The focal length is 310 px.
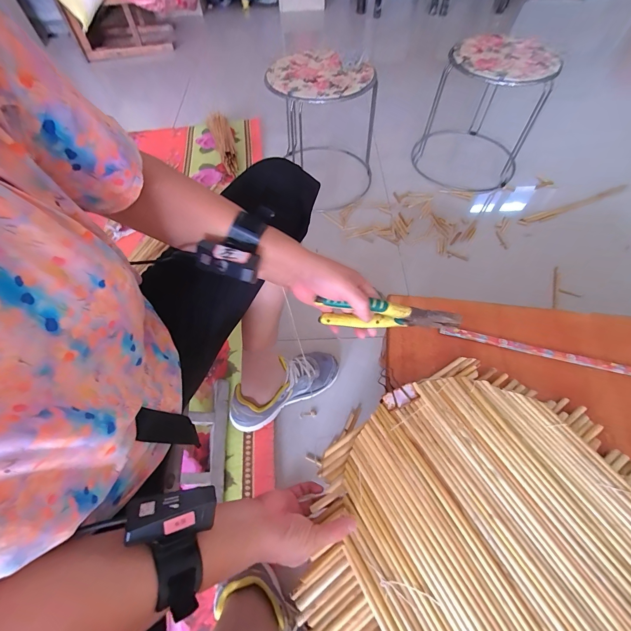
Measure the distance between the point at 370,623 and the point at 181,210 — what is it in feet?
1.610

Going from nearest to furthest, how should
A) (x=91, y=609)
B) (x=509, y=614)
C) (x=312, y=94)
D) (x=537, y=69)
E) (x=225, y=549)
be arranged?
(x=91, y=609) < (x=225, y=549) < (x=509, y=614) < (x=312, y=94) < (x=537, y=69)

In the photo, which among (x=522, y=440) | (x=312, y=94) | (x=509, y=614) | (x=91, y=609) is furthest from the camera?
(x=312, y=94)

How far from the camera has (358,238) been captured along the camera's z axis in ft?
3.207

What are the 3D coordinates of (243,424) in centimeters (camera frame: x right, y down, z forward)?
(-14.6, 22.0, 63.3)

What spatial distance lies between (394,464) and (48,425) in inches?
14.22

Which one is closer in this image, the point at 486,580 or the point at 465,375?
the point at 486,580

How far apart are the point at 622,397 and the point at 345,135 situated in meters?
1.094

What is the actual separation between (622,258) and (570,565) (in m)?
0.936

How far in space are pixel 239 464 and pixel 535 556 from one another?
19.03 inches

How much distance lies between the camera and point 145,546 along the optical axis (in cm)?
27.0

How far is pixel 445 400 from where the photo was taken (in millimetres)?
444

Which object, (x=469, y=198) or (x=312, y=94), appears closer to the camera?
(x=312, y=94)

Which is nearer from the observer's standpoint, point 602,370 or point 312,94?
point 602,370

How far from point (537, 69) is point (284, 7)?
1895mm

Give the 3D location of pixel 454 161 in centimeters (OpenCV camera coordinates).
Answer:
(66.1, -72.9, 148.7)

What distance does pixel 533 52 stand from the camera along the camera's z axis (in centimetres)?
96.5

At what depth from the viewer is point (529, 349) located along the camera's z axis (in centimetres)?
50.3

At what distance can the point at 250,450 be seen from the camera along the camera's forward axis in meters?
0.640

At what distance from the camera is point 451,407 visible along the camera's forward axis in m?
0.439

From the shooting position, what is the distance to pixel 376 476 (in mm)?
398

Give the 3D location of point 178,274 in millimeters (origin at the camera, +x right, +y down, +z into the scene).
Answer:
(-213, -65, 489)

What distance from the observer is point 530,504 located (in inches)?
14.81
